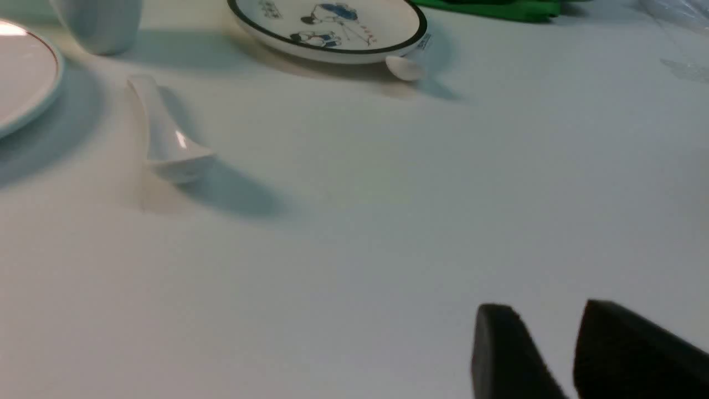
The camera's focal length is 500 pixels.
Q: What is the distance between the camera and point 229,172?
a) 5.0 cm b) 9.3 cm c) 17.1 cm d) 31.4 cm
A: d)
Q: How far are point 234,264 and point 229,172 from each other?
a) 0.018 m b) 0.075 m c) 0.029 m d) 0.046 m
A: b)
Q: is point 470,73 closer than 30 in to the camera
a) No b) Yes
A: b)
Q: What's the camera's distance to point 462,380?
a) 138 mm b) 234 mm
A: b)
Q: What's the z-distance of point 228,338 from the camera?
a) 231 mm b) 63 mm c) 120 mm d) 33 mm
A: a)
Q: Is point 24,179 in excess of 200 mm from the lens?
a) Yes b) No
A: a)
